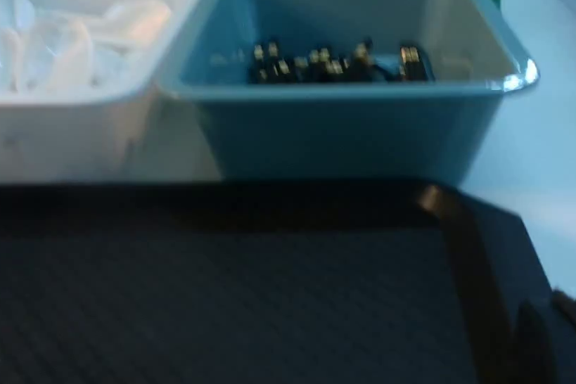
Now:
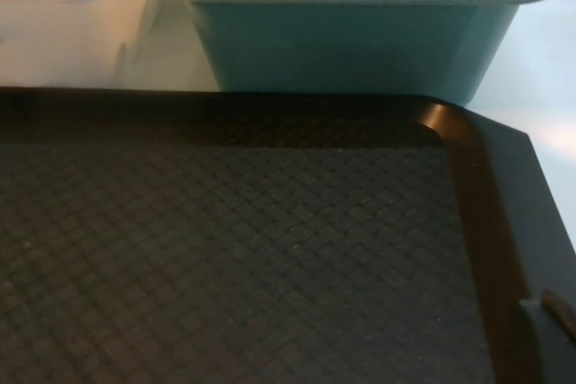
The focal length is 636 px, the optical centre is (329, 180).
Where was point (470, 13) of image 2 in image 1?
[456, 100]
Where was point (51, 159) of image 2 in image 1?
[60, 252]
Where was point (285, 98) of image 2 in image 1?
[286, 184]
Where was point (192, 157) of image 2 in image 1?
[196, 245]
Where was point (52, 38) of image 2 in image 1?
[63, 137]
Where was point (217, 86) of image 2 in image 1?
[220, 175]
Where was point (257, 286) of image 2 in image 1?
[259, 373]
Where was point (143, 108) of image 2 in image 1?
[149, 200]
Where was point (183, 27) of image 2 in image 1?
[187, 120]
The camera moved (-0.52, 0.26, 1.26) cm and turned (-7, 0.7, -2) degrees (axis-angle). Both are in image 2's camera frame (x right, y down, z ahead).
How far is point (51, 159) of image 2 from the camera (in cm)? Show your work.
In image 1: (60, 252)
Lens distortion: small
Without the rotation = (60, 252) rotated by (7, -0.7, 2) degrees = (51, 165)
Shift in y = 165 - 159 = 6 px, too small to triangulate
Depth by eye ≈ 36.5 cm
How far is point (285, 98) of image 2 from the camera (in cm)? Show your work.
In image 1: (286, 184)
Lens distortion: small
Without the rotation = (286, 184) rotated by (7, -0.7, 2) degrees = (279, 104)
Shift in x = 279 - 285 = -6 px, too small to triangulate
Depth by eye ≈ 39.9 cm
